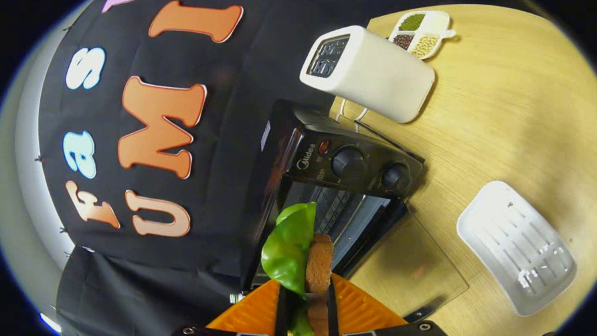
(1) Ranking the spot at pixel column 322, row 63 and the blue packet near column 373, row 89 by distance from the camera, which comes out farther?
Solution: No blue packet in view.
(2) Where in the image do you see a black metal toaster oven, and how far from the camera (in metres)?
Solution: column 337, row 185, 0.228m
